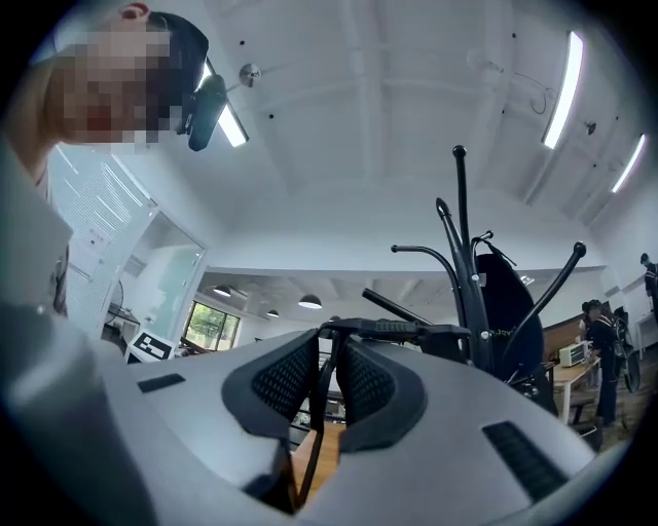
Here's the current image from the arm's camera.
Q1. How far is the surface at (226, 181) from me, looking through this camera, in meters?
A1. 2.170 m.

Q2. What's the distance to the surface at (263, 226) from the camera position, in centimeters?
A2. 228.1 cm.

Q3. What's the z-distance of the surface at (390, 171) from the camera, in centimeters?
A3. 206.2 cm.

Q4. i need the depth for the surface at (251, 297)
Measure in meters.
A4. 4.996 m.

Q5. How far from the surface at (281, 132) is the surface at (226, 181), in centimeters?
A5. 123.5 cm.

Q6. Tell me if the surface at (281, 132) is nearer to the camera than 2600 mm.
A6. Yep.

